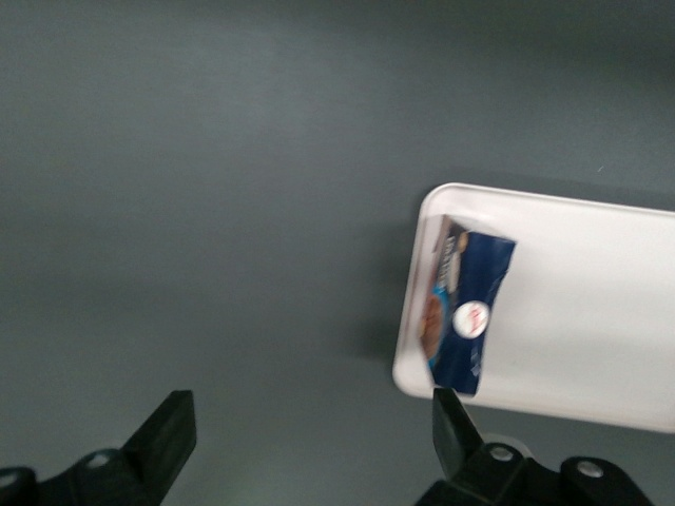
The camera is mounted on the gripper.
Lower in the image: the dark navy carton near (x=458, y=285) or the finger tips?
the finger tips
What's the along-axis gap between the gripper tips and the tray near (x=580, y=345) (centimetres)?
roughly 30.8cm
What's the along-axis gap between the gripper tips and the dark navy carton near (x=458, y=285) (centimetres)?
roughly 20.0cm
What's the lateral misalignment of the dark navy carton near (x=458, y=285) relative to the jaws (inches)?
4.6in to the right
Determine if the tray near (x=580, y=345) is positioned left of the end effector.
no
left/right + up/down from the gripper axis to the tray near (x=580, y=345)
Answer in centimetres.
30.1cm to the right, then 10.4cm down
